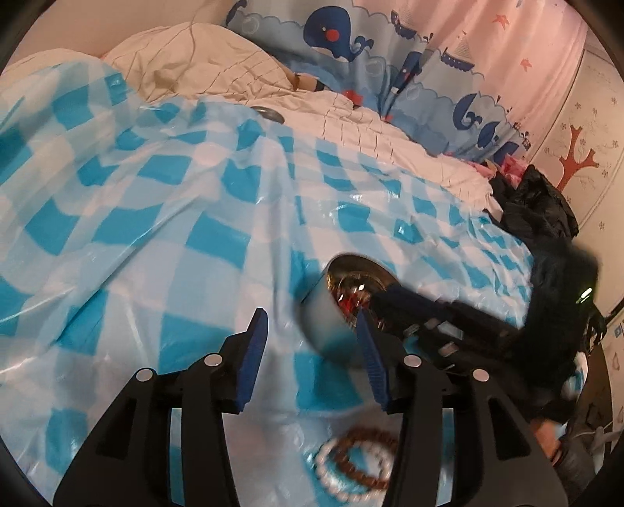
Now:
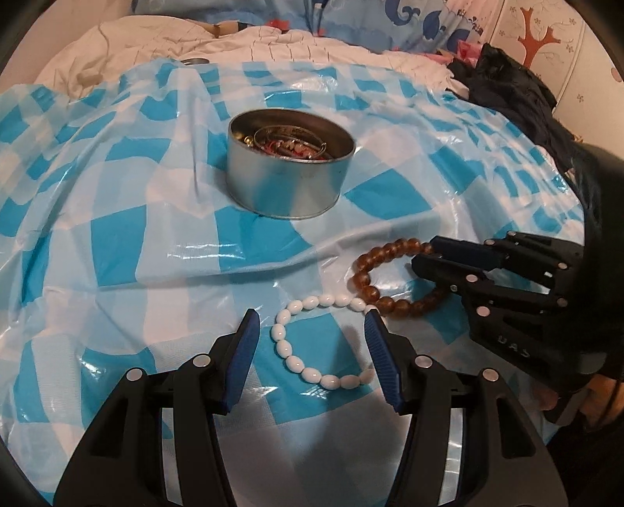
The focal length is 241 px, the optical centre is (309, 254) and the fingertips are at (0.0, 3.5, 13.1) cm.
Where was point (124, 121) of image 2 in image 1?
[209, 197]
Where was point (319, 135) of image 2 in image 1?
[383, 287]
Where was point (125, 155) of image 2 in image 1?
[208, 248]
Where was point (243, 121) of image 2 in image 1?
[334, 268]
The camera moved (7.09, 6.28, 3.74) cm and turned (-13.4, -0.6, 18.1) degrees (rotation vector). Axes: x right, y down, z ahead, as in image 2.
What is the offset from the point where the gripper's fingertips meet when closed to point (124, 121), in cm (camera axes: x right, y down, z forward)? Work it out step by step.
Same point in image 1: (209, 197)
Lens distortion: too large to triangulate
Estimated depth ~ 16.4 cm
Right of the camera ~ -19.1 cm
Down from the camera ~ -13.7 cm
From the fingertips = (right, down, depth) - fingertips = (-19.1, -13.7, 16.4) - (0.0, 3.5, 13.1) = (-19.1, -17.2, 3.3) cm
Would closing now pinch that exact spot? no
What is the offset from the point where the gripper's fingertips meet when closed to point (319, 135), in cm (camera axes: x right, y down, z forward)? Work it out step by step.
Same point in image 1: (383, 287)
Lens distortion: too large to triangulate
Estimated depth ~ 19.9 cm
Right of the camera ~ 0.8 cm
Down from the camera ~ -10.7 cm
From the fingertips = (right, down, depth) - fingertips = (0.8, -10.7, 19.9) - (0.0, 3.5, 13.1) = (0.8, -14.2, 6.8) cm
Would closing now pinch that exact spot? no
